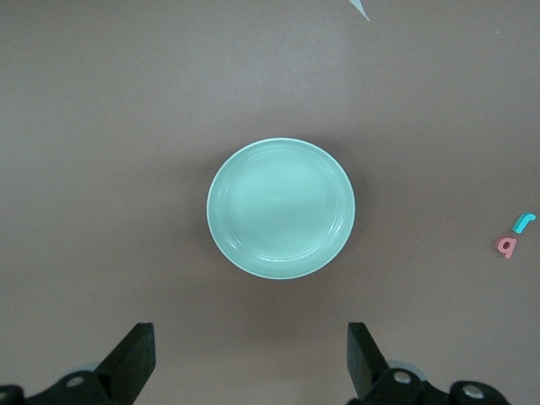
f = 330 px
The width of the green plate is 197 mm.
